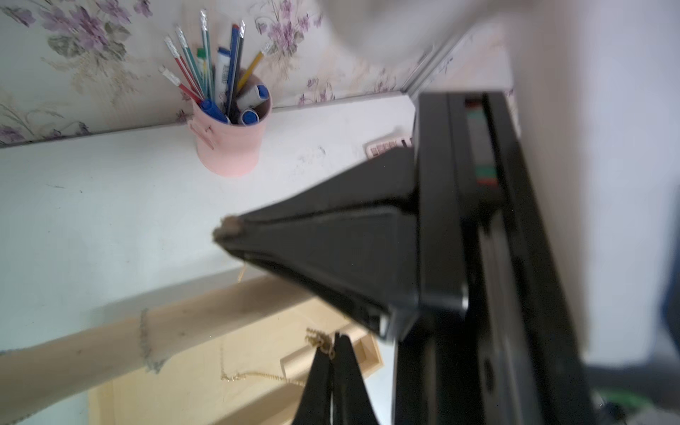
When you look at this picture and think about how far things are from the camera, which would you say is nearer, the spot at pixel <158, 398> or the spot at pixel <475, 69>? the spot at pixel <158, 398>
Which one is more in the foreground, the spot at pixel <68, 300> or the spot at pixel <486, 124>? the spot at pixel <486, 124>
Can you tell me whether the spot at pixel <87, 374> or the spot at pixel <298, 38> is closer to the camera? the spot at pixel <87, 374>
